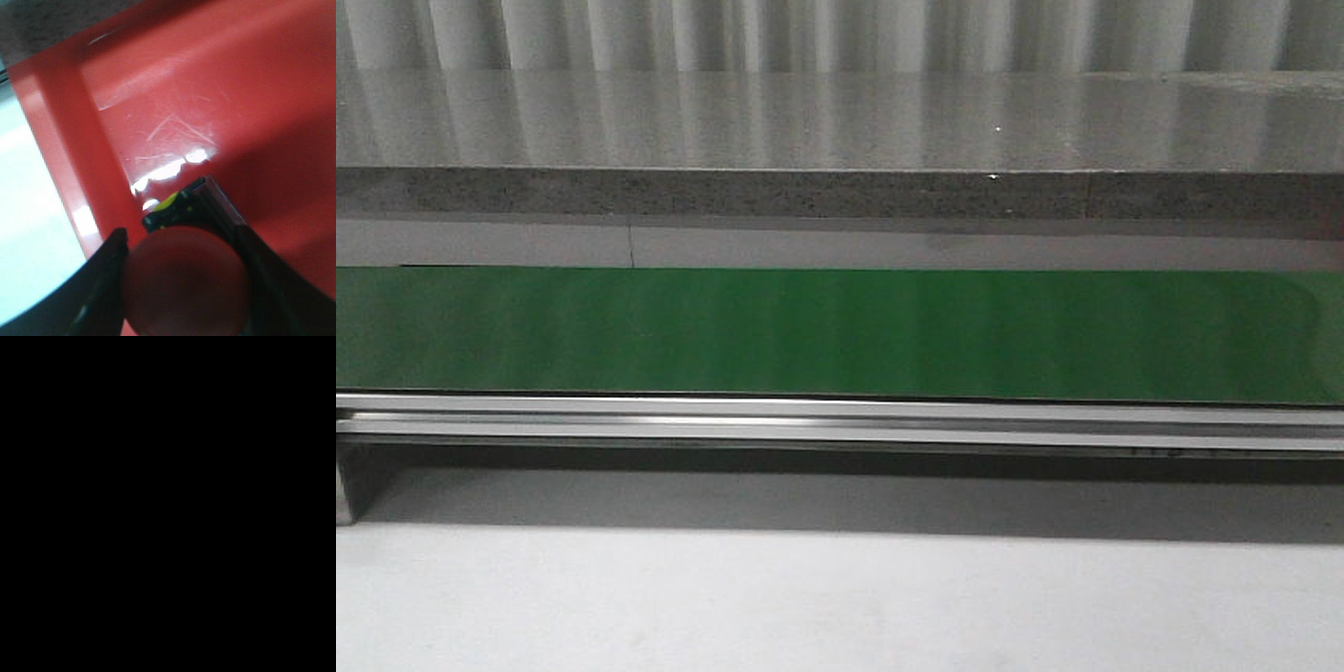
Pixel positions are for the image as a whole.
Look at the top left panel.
Q1. does the camera sit more than 9.7 inches from the red tray at (252, 126)
Answer yes or no.
A1. No.

Q2. camera to the point at (4, 147) distance pls
I need it in inches. Number only.
A2. 8.0

Q3. Range to the point at (35, 147), in inches? Number only.
A3. 7.9

Q4. Determine the distance from the red tray at (252, 126) to the point at (313, 22). I need it in inches. Number only.
A4. 2.3

Q5. Does the camera see the point at (192, 111) at a greater distance than the point at (205, 320)? Answer yes or no.
A5. Yes.

Q6. depth from camera for the point at (142, 169)
I need it in inches. Number only.
A6. 7.4

Q7. What distance separates the point at (313, 22) from the camera, in inches? Number only.
A7. 6.6

